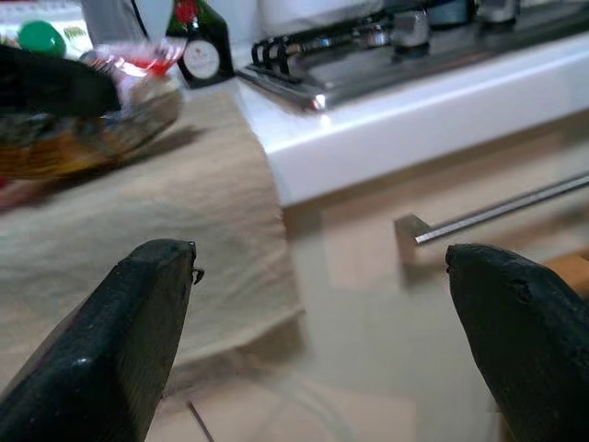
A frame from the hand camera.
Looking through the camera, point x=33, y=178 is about 8.3 inches away.
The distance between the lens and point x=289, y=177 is 8.3 inches.
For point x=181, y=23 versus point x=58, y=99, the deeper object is point x=181, y=23.
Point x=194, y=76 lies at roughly 23.3 inches from the camera.
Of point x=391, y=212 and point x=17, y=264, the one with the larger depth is point x=391, y=212.
